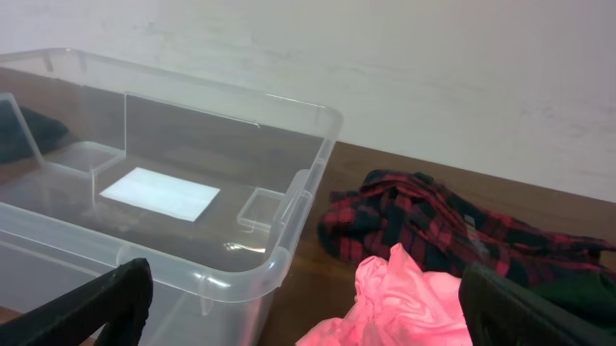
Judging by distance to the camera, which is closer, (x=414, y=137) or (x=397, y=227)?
(x=397, y=227)

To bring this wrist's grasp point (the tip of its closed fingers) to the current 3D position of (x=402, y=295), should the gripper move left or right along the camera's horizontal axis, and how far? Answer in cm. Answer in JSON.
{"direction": "right", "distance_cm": 8.2}

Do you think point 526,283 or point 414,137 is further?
point 414,137

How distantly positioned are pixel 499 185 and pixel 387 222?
351mm

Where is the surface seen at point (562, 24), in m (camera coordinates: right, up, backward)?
(0.394, 0.226, -0.473)

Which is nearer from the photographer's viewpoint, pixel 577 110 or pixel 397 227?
pixel 397 227

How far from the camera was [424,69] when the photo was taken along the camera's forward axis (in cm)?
53.7

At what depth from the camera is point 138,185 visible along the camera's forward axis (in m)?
0.385

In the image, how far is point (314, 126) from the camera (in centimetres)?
37.1

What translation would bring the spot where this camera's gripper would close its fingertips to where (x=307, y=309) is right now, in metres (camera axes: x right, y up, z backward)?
(0.002, -0.092, -0.190)

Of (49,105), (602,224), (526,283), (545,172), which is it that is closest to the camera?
(526,283)

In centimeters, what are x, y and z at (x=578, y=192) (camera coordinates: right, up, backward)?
(51.7, -4.0, -58.4)

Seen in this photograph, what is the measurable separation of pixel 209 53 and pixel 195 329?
1.735 ft

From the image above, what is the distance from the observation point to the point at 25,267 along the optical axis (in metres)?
0.210

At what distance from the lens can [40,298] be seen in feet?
0.751

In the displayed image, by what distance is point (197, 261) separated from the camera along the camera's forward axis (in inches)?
12.01

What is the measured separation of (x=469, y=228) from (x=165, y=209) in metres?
0.354

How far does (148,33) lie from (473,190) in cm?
66.3

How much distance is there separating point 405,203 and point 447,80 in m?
0.301

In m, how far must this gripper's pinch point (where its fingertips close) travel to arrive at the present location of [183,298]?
0.106

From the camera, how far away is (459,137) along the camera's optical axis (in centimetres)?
57.8

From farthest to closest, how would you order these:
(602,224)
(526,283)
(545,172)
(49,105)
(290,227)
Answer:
(545,172), (602,224), (49,105), (526,283), (290,227)

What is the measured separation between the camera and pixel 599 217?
52.0 cm

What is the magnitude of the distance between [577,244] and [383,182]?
0.238 meters

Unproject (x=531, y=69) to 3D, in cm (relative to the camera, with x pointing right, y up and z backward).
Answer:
(37.2, 16.8, -50.7)

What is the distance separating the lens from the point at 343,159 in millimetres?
560

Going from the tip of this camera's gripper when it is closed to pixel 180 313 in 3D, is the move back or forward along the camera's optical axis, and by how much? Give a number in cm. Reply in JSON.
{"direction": "forward", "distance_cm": 8.7}
